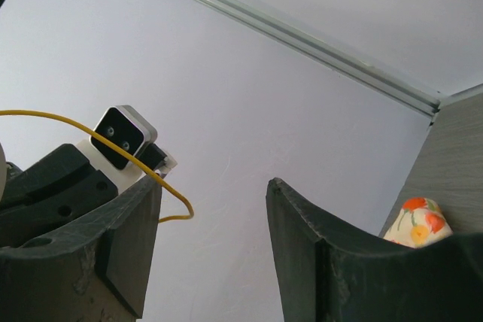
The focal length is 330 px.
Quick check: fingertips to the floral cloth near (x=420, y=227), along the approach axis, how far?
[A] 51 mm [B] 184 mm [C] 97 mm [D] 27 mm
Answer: [C]
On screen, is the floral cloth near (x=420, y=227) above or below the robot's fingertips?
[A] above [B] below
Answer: [B]
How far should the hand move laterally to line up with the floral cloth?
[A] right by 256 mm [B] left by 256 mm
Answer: [A]
